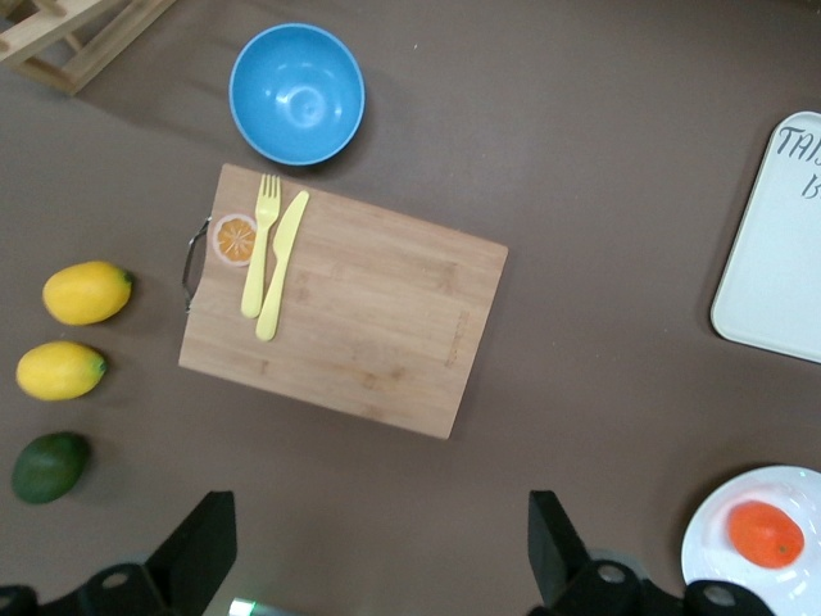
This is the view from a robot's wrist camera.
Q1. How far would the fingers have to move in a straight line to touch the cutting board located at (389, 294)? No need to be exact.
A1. My estimate: 0.41 m.

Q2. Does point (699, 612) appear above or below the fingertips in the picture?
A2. In the picture, point (699, 612) is below the fingertips.

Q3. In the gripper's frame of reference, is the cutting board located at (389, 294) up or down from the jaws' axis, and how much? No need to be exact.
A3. Go 0.05 m up.

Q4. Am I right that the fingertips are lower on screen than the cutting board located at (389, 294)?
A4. Yes.

